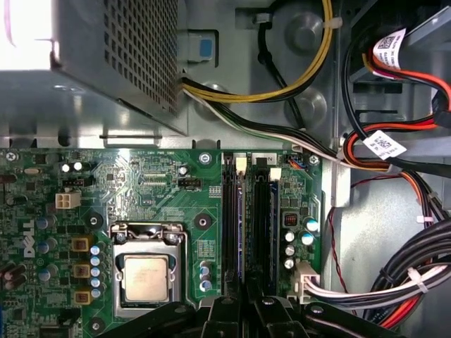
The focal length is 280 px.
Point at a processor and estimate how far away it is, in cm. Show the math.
Pixel: (146, 277)
Edges: (145, 255), (145, 301)
Span in pixels = 301 - 255 = 46 px
True span: about 3.2 cm
Depth = focal length * true span / span in pixels = 280 * 3.2 / 46 = 19.5 cm
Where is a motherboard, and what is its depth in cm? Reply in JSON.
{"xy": [151, 177], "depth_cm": 19.0}
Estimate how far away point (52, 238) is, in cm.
19.1
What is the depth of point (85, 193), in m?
0.190
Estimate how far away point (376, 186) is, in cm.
20.2
